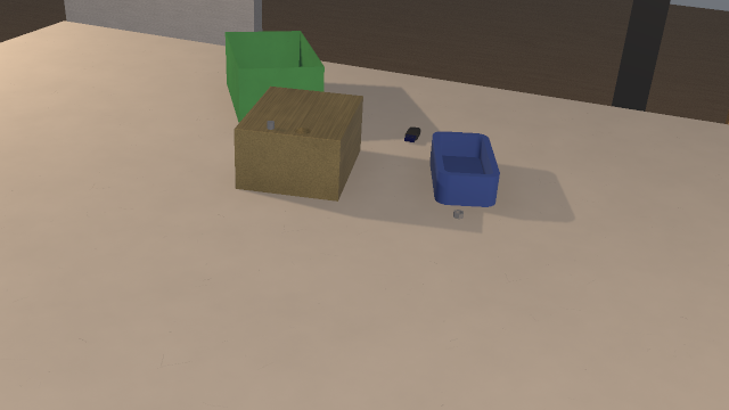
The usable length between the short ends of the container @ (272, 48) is 15.6 cm.
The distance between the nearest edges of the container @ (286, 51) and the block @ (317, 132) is 4.6 cm.
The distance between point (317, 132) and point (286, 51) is 34.7 cm.
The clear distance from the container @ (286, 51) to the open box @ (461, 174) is 16.1 cm.
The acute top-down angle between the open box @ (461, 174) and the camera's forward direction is 0 degrees.
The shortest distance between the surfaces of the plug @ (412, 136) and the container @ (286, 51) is 10.7 cm.
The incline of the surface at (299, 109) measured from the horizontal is 0 degrees.
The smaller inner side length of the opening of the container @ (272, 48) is 10.0 cm.
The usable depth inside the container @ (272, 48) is 7.1 cm.
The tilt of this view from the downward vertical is 63 degrees.
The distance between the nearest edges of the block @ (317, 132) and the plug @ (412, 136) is 5.9 cm.
